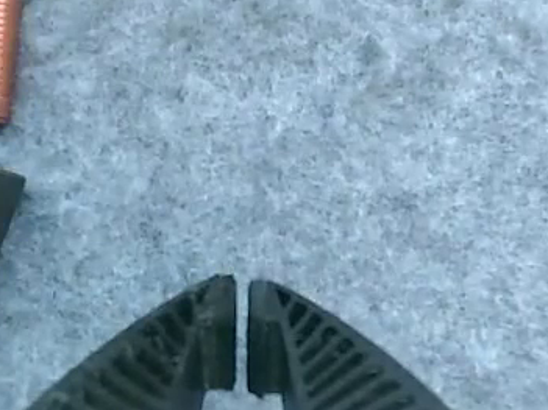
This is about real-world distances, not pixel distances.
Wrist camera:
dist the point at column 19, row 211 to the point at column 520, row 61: 111 mm
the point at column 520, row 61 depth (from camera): 145 mm
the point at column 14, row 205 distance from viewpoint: 151 mm
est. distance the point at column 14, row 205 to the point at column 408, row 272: 83 mm
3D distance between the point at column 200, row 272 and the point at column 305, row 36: 55 mm
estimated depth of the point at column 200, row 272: 150 mm
